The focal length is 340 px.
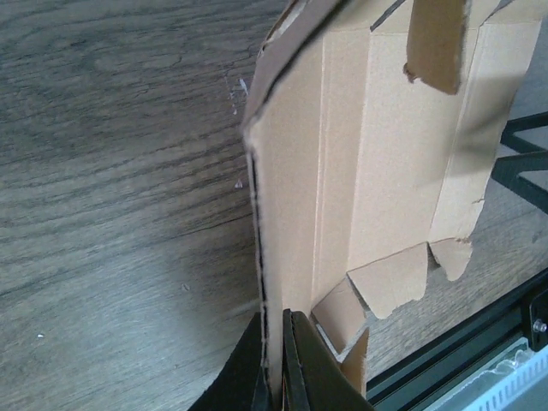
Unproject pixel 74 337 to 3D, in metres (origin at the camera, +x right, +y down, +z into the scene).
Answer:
(-0.119, 0.076, 0.195)

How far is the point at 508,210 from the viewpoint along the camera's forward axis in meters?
0.346

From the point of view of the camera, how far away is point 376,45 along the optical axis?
194 mm

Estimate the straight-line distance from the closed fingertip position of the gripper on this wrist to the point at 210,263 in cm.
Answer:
13.6

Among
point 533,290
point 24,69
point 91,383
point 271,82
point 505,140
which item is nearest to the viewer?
point 271,82

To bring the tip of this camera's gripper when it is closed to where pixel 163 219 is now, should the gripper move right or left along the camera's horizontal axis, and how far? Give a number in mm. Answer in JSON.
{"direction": "left", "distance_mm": 71}

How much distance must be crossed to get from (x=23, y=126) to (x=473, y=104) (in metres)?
0.293

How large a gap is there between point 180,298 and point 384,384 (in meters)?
0.208

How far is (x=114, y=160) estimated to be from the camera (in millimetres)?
193

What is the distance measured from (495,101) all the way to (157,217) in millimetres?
263

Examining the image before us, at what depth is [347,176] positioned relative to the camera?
22.2 centimetres

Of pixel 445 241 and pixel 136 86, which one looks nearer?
pixel 136 86

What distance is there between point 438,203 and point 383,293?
0.087m

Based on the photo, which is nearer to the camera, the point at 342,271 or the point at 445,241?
the point at 342,271

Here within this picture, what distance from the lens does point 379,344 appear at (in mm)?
295

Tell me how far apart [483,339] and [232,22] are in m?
0.383

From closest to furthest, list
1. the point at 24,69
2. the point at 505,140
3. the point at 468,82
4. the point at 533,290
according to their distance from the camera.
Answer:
the point at 24,69 → the point at 468,82 → the point at 505,140 → the point at 533,290

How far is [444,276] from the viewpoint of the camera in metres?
0.319

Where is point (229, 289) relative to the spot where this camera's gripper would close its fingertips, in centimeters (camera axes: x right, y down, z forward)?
(-3.3, 2.1, 13.6)

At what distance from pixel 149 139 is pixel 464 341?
1.154ft

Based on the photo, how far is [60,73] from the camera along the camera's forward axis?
177 millimetres

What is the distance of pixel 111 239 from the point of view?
7.75 inches

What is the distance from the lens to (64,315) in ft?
0.628

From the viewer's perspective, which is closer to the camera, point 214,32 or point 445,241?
point 214,32

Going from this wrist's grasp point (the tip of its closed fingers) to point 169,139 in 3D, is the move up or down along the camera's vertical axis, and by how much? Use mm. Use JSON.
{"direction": "up", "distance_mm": 76}

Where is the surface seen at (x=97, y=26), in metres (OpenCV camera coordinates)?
(-0.099, -0.100, 0.181)

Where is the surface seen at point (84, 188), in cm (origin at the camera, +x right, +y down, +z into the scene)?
(-10.9, -1.1, 18.8)
